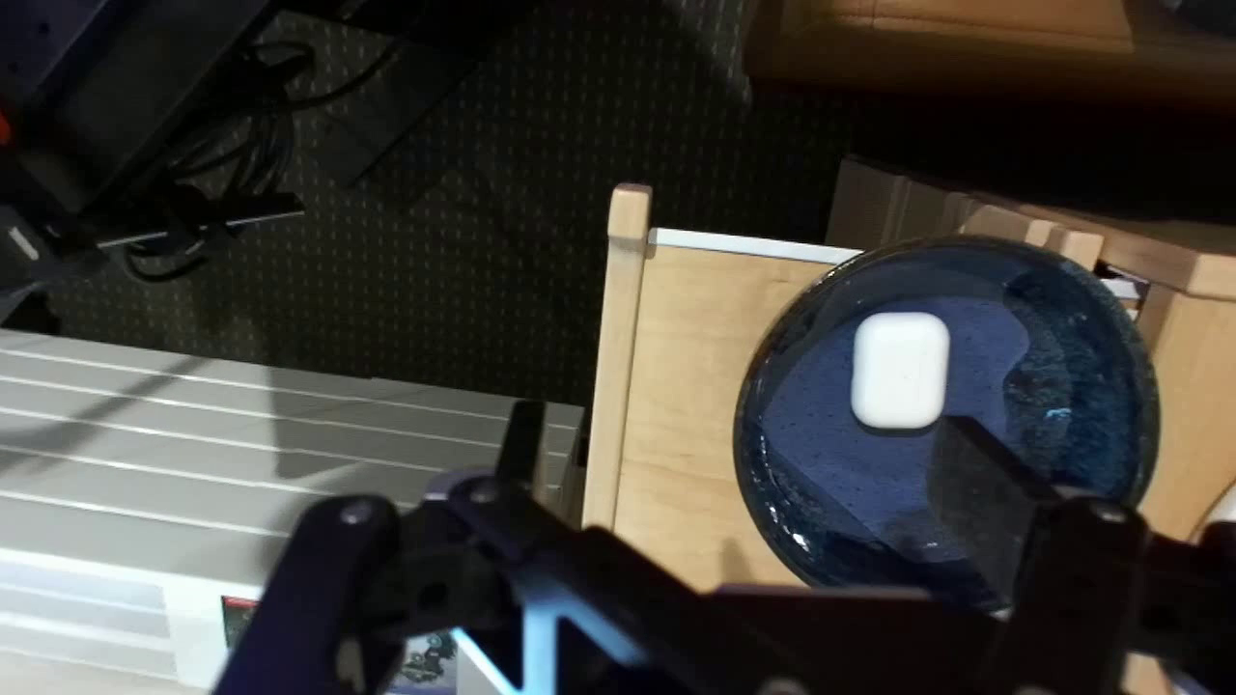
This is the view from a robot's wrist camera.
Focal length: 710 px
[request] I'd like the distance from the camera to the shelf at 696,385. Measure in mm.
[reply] around 397 mm
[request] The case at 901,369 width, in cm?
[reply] around 5 cm
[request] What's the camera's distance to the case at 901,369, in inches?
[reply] around 14 in
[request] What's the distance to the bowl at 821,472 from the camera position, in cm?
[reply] around 39 cm
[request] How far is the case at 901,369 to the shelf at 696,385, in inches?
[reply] around 4 in
